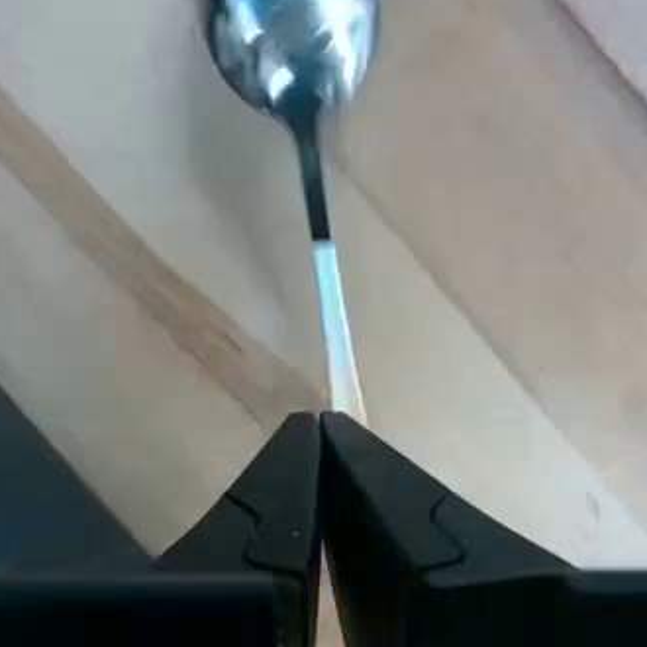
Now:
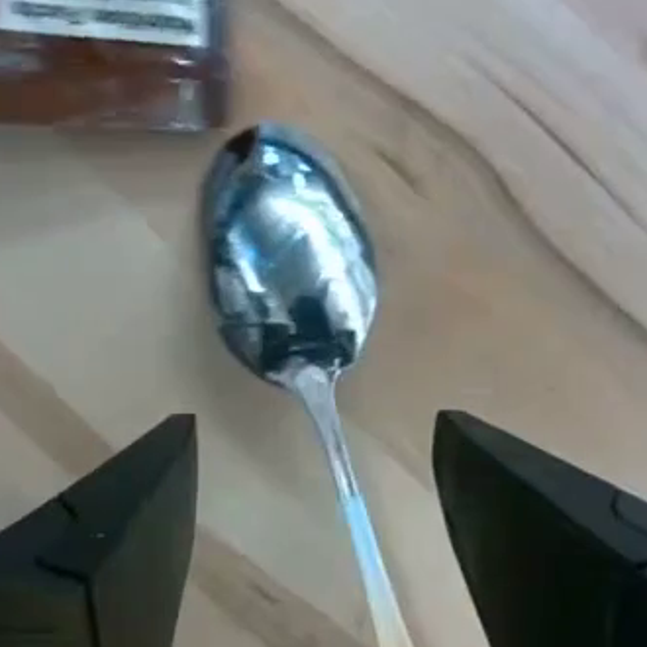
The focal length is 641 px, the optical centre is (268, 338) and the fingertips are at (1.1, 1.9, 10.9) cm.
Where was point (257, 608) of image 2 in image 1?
[224, 356]
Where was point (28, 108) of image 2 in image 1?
out of view
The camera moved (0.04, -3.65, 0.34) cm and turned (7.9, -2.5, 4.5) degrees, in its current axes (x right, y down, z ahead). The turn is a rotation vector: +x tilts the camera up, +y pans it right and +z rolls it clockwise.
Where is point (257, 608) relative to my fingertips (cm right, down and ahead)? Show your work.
In image 1: (224, 356)
Lens distortion: small
Corrected for the turn = (224, 356) rotated by (-7.9, 2.5, -4.5) degrees = (257, 448)
Disparity in y = 448 - 608 = -160 px
Pixels from centre = 448 - 338 = 110 px
Depth = (focal length * move down - pixels from centre * move ahead) / disparity = (641 * (-3.65) - 110 * 0.34) / (-160) = (-2339.65 - 37.4) / (-160) = -2377.05 / (-160) = 14.9 cm
Right of the camera = (x - centre x) * depth / focal length = (257 - 268) * 14.9 / 641 = -0.3 cm
Down from the camera = (y - centre y) * depth / focal length = (608 - 338) * 14.9 / 641 = 6.3 cm
From the fingertips = (right, down, depth) - fingertips = (-0.3, 6.3, 14.9) - (1.1, 1.9, 10.9) = (-1.4, 4.4, 4.0) cm
Between the fingers? no
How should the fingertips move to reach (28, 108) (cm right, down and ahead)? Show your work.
In image 1: out of view, so can't triangulate
Depth ~ 12.4 cm
Right of the camera = (x - centre x) * depth / focal length = (28 - 268) * 12.4 / 641 = -4.6 cm
Down from the camera = (y - centre y) * depth / focal length = (108 - 338) * 12.4 / 641 = -4.4 cm
From the fingertips = (right, down, depth) - fingertips = (-4.6, -4.4, 12.4) - (1.1, 1.9, 10.9) = (-5.7, -6.3, 1.5) cm
Between the fingers? no
